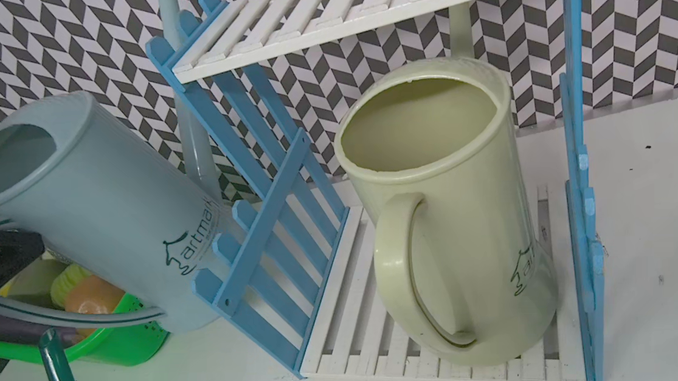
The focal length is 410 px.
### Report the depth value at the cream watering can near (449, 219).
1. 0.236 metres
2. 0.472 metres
1

